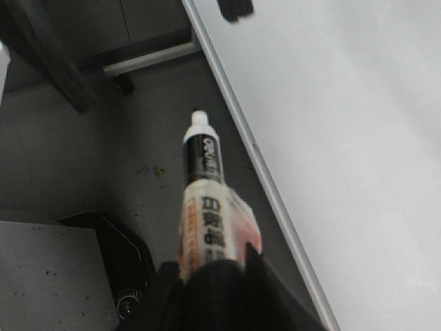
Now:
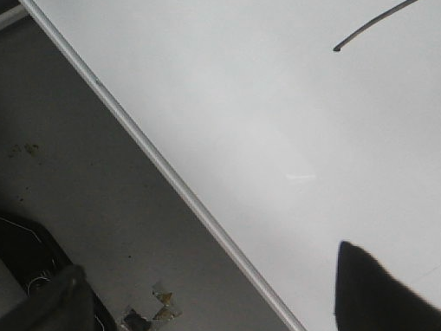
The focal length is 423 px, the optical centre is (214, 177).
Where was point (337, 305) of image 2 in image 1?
on the gripper
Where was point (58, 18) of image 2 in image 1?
[235, 76]
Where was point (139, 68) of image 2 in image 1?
[302, 144]
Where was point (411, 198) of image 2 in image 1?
out of view
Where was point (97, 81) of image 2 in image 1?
[254, 142]
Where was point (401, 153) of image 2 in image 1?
out of view
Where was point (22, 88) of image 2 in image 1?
[166, 115]
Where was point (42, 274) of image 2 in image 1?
[135, 293]
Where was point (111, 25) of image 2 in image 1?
[286, 96]
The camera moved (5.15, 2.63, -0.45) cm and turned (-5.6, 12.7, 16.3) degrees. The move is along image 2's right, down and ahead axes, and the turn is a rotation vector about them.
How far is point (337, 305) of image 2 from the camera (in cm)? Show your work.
Match in image 1: it moves with the camera, so can't triangulate
Depth ≈ 11.7 cm
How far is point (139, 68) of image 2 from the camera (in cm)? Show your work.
Match in image 1: (302, 144)
Lens distortion: small
Corrected for the turn = (302, 144) rotated by (5.6, -12.7, -16.3) degrees = (190, 93)
Parallax in x = 190 - 139 = 51 px
Pixels from centre = 190 - 214 = -24 px
Depth = (focal length * move right - pixels from centre * move ahead) / parallax = (423 * 5.15 - (-24) * (-0.45)) / 51 = (2178.45 - 10.8) / 51 = 2167.65 / 51 = 42.5 cm
